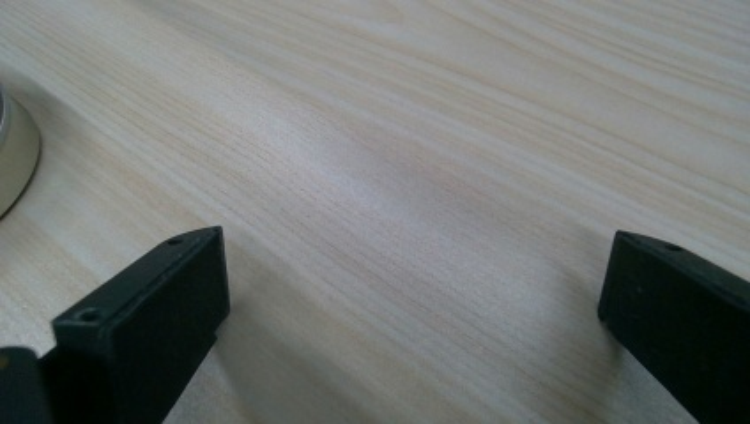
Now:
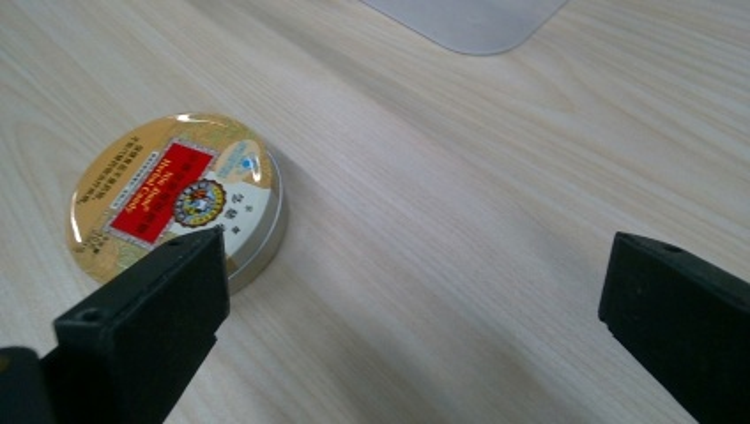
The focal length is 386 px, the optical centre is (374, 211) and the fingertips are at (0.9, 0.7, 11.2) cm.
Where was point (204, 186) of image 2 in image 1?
out of view
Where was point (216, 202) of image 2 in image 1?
out of view
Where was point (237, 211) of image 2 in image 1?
out of view
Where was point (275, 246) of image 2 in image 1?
[13, 198]
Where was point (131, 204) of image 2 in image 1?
out of view
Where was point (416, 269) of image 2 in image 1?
[198, 204]
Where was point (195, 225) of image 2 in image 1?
out of view
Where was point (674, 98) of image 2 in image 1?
[516, 5]
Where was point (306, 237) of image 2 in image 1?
[62, 183]
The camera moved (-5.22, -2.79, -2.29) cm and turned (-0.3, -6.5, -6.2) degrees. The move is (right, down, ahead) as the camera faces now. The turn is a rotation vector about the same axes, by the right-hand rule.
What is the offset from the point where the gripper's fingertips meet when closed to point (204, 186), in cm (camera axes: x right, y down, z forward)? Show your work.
In image 1: out of view, so can't triangulate
Estimated depth ~ 13.0 cm
Right of the camera = (x - centre x) * depth / focal length = (204 - 374) * 13.0 / 386 = -5.7 cm
Down from the camera = (y - centre y) * depth / focal length = (186 - 211) * 13.0 / 386 = -0.8 cm
Offset = (right, down, depth) - fingertips = (-5.7, -0.8, 13.0) - (0.9, 0.7, 11.2) = (-6.6, -1.5, 1.8) cm
Would the fingertips close on that exact spot? no
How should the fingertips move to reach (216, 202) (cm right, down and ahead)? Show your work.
In image 1: out of view, so can't triangulate
Estimated depth ~ 12.7 cm
Right of the camera = (x - centre x) * depth / focal length = (216 - 374) * 12.7 / 386 = -5.2 cm
Down from the camera = (y - centre y) * depth / focal length = (202 - 211) * 12.7 / 386 = -0.3 cm
Offset = (right, down, depth) - fingertips = (-5.2, -0.3, 12.7) - (0.9, 0.7, 11.2) = (-6.1, -1.0, 1.5) cm
Would the fingertips close on that exact spot? no
